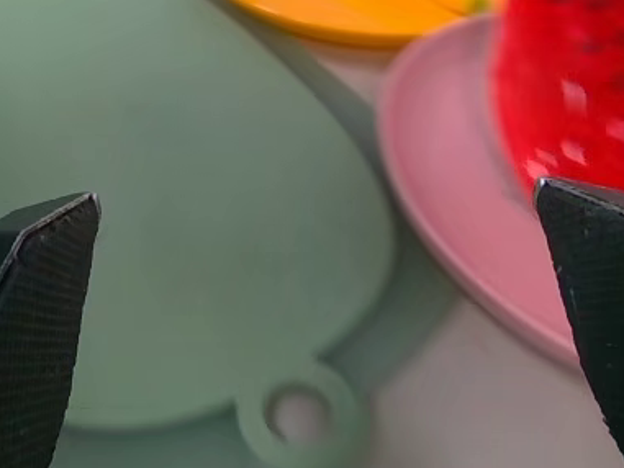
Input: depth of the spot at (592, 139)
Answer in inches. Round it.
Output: Close to 9 inches.
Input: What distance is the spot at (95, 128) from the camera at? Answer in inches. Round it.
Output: Close to 10 inches.
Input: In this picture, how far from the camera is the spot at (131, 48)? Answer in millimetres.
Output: Approximately 291 millimetres.
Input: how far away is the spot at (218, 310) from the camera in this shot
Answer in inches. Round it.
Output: The camera is 8 inches from the spot at (218, 310).
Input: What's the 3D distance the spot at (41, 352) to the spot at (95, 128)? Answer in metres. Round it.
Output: roughly 0.20 metres
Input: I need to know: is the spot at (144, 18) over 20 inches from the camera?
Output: no
